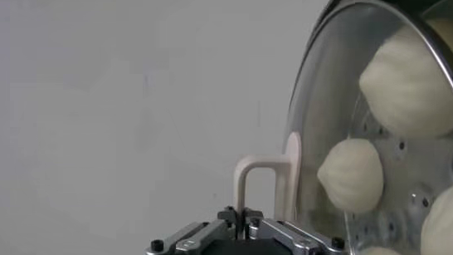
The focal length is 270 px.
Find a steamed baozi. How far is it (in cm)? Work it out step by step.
Pixel: (350, 170)
Edge pixels: (336, 144), (372, 208)
Apparent size = √((372 − 336)² + (208 − 144)²) = 73 px
Physical size ≈ 7.1 cm
Depth = focal length × physical size / apparent size = 270 × 7.1 / 73 = 26.3 cm
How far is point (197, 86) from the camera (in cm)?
52.9
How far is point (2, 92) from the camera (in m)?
0.54
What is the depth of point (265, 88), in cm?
52.5
